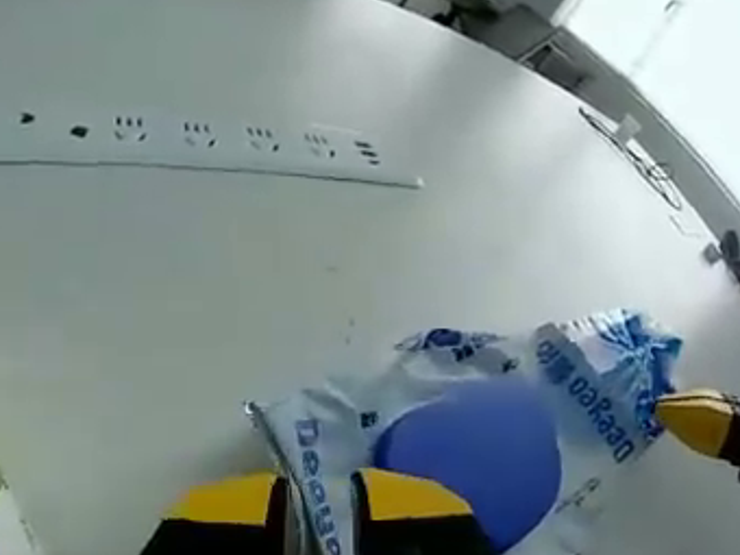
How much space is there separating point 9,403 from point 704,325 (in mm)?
746

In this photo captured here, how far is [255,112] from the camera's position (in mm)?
291

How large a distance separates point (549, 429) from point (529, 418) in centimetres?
1.4

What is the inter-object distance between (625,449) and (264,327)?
0.676 ft

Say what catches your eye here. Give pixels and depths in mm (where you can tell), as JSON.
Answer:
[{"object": "white power strip", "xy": [190, 146], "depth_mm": 236}, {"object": "white table", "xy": [46, 255], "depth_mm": 151}, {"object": "clear plastic bag", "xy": [482, 442]}]

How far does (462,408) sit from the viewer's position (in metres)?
0.196

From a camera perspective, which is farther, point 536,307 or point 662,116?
point 662,116

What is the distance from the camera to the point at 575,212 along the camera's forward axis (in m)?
0.488

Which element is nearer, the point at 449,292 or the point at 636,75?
the point at 449,292

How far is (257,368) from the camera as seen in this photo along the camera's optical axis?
0.173 metres

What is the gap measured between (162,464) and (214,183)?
0.486 ft

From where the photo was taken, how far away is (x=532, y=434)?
206 mm

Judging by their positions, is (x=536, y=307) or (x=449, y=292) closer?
(x=449, y=292)

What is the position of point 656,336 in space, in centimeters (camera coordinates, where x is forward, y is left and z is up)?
(33.8, -24.9, -5.0)

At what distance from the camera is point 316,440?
5.66 inches

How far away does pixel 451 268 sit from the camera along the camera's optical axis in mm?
282

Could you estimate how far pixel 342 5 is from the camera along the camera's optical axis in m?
0.628

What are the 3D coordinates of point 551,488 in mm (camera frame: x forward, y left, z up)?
(189, -89, -99)
